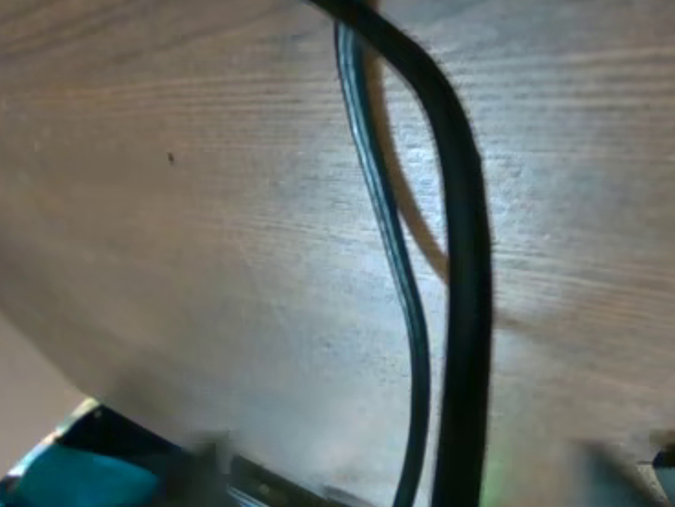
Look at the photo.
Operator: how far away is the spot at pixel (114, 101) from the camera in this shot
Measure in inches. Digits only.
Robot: 8.2
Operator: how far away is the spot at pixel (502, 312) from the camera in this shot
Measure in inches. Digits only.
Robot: 6.1
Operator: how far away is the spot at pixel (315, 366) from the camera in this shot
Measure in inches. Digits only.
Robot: 10.2
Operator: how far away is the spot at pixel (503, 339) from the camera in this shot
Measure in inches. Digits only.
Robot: 6.4
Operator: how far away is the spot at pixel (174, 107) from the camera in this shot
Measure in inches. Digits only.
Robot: 7.4
